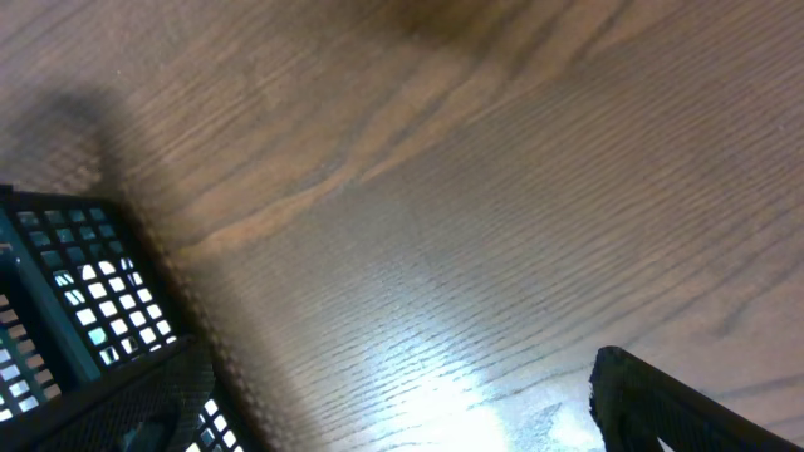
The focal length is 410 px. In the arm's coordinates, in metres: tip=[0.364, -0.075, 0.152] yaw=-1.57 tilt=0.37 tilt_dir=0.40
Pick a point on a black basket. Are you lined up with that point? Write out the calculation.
Black basket: pixel (91, 314)
Going straight down, the gripper lands at: (437, 256)
Gap right in the picture ~ -0.182 m
Gap up in the picture ~ -0.026 m
Picture right, in the arm's axes = (cos(yaw), sin(yaw)) = (cos(-1.57), sin(-1.57)) = (0.001, -1.000)
Picture up, in the arm's axes = (-sin(yaw), cos(yaw)) = (1.000, 0.001)
Move = gap right * picture right + gap up * picture up = -0.182 * (0.001, -1.000) + (-0.026) * (1.000, 0.001) = (-0.026, 0.182) m
New position = tip + move = (0.364, -0.075) + (-0.026, 0.182) = (0.338, 0.107) m
Length of the move = sqrt((-0.026)**2 + 0.182**2) = 0.184 m
Lined up (within 0.02 m)? 0.184 >= 0.02, so no
